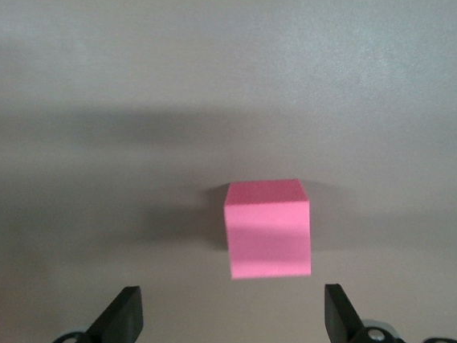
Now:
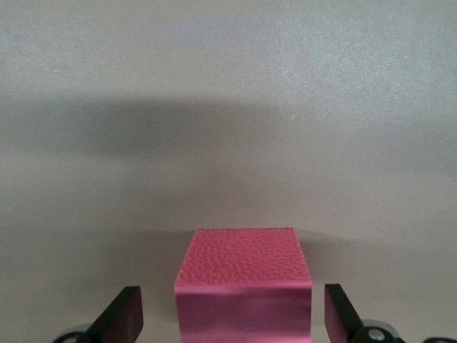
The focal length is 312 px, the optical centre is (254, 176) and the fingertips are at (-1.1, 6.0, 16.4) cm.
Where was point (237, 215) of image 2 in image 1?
[257, 172]
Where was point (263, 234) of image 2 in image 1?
[276, 183]
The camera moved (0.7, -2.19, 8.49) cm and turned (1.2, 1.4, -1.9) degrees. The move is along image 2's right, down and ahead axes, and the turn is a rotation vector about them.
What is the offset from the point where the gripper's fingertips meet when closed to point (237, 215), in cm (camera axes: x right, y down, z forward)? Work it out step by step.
Same point in image 1: (257, 172)
Lens distortion: small
Corrected for the turn = (257, 172) rotated by (-1.2, -1.4, 1.9) degrees = (249, 179)
Shift in y = 179 - 215 = -36 px
Pixels from centre = 179 - 176 = 3 px
Depth = (focal length * move down - pixels from centre * move ahead) / shift = (312 * (-2.19) - 3 * 8.49) / (-36) = (-683.28 - 25.47) / (-36) = -708.75 / (-36) = 19.7 cm
Right of the camera = (x - centre x) * depth / focal length = (237 - 254) * 19.7 / 312 = -1.1 cm
Down from the camera = (y - centre y) * depth / focal length = (215 - 176) * 19.7 / 312 = 2.5 cm
From the fingertips = (right, down, depth) - fingertips = (-1.1, 2.5, 19.7) - (-1.1, 6.0, 16.4) = (0.0, -3.5, 3.3) cm
Between the fingers? no
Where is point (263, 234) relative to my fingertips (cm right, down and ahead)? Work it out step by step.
Same point in image 1: (276, 183)
Lens distortion: small
Corrected for the turn = (276, 183) rotated by (-1.2, -1.4, 1.9) degrees = (268, 190)
Shift in y = 190 - 234 = -44 px
Pixels from centre = 190 - 176 = 14 px
Depth = (focal length * move down - pixels from centre * move ahead) / shift = (312 * (-2.19) - 14 * 8.49) / (-44) = (-683.28 - 118.86) / (-44) = -802.14 / (-44) = 18.2 cm
Right of the camera = (x - centre x) * depth / focal length = (263 - 254) * 18.2 / 312 = 0.5 cm
Down from the camera = (y - centre y) * depth / focal length = (234 - 176) * 18.2 / 312 = 3.4 cm
From the fingertips = (right, down, depth) - fingertips = (0.5, 3.4, 18.2) - (-1.1, 6.0, 16.4) = (1.6, -2.6, 1.8) cm
Between the fingers? no
